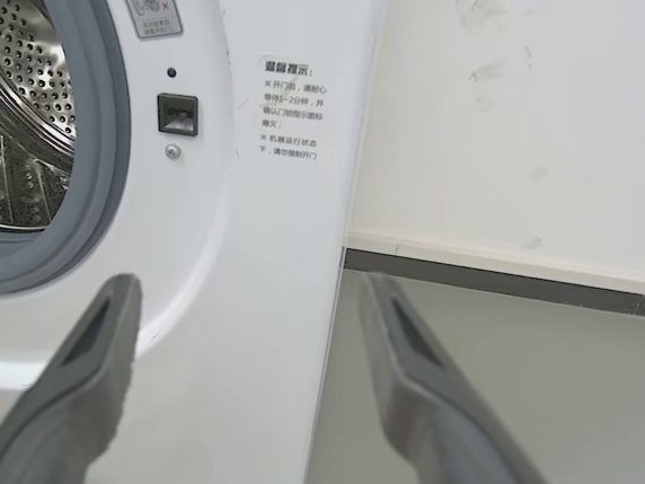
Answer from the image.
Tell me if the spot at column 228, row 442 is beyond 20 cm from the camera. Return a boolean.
True
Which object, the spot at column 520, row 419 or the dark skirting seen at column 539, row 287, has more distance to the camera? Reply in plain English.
Seen from the camera, of the spot at column 520, row 419 and the dark skirting seen at column 539, row 287 the further one is the dark skirting seen at column 539, row 287.
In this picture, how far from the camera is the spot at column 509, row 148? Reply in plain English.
From the viewpoint of this photo, the spot at column 509, row 148 is 87.8 cm away.
